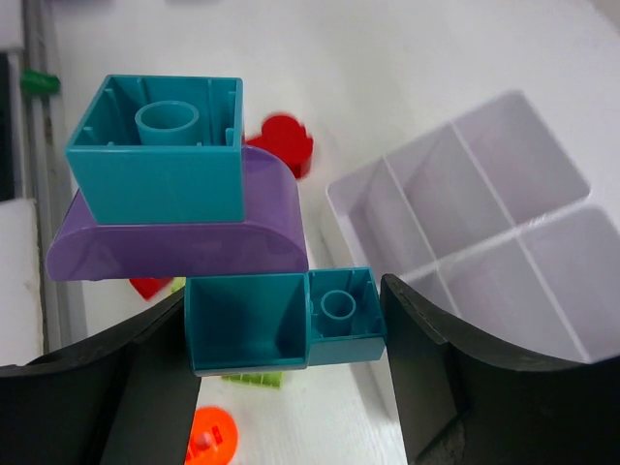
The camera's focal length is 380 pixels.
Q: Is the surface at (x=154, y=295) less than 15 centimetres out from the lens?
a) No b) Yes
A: a
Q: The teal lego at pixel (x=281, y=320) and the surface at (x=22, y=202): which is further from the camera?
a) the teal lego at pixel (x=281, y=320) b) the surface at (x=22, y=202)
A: b
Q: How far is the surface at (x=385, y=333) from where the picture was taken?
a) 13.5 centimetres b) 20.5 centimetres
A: a
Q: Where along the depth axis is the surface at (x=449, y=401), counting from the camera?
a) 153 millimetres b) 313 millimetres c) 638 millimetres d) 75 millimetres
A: d
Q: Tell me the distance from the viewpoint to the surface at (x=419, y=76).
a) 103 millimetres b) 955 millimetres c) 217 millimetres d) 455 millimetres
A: d
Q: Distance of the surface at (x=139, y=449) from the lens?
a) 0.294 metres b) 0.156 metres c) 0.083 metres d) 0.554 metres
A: c
